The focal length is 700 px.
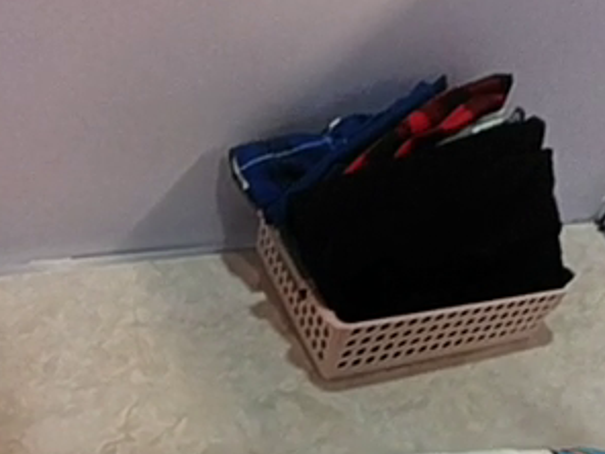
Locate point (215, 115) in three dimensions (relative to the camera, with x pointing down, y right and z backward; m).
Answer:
(-0.108, -0.085, -0.672)

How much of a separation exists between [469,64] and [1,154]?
49.1 centimetres

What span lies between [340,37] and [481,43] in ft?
0.554

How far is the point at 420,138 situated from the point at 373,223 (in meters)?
0.100

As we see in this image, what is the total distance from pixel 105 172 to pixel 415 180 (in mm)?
299

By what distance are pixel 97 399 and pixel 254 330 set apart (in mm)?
173

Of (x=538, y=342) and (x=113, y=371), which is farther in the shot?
(x=538, y=342)

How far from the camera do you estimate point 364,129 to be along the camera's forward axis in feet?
2.140

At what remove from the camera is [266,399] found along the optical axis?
0.610 m

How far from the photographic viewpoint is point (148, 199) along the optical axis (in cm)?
70.3

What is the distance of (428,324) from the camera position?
0.635 m

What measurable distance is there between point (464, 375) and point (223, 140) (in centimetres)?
34.0

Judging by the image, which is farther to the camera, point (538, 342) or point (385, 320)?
point (538, 342)

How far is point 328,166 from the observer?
24.85 inches

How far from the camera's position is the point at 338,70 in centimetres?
69.0

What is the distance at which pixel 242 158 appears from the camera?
0.674 meters

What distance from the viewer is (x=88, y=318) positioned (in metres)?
0.642

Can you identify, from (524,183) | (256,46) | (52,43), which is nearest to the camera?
(52,43)

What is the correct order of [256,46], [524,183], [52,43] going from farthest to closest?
1. [524,183]
2. [256,46]
3. [52,43]

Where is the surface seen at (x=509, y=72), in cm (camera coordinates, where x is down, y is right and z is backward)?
(-18.1, 23.5, -76.6)

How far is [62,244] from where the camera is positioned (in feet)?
2.290

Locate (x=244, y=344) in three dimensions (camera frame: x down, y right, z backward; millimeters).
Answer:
(111, -56, -658)

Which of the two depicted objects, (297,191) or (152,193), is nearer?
(297,191)
